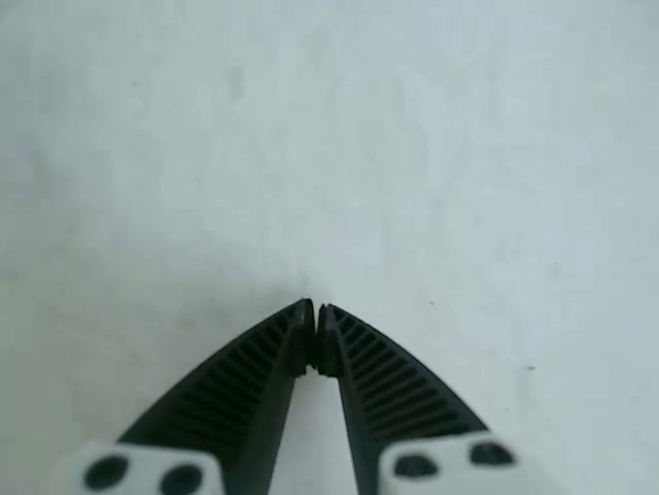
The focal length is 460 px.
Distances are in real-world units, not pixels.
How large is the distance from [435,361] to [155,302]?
85 mm

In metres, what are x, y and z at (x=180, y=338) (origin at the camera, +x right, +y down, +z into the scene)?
(-0.045, 0.026, 0.133)

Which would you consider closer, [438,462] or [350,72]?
[438,462]

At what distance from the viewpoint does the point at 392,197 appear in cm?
14.3

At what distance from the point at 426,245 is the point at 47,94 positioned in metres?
0.12

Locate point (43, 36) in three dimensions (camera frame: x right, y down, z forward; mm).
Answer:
(-83, -59, 130)

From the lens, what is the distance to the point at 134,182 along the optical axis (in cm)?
13.2

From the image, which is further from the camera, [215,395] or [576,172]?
[576,172]

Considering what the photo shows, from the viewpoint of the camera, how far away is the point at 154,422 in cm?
8.6

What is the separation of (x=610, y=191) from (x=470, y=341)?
2.71 inches

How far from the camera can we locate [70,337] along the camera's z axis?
0.423 ft

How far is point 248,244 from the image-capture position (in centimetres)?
13.6

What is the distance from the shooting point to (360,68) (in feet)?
0.47

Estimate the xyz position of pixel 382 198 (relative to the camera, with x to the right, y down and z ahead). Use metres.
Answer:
(0.013, -0.015, 0.143)

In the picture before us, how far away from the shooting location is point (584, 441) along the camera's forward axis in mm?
152

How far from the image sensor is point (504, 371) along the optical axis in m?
0.15

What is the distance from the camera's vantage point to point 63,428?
0.13 meters

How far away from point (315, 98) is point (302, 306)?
6.3cm

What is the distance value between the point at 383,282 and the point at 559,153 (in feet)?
0.24

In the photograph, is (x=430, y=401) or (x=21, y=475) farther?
(x=21, y=475)

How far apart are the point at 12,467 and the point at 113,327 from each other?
47mm
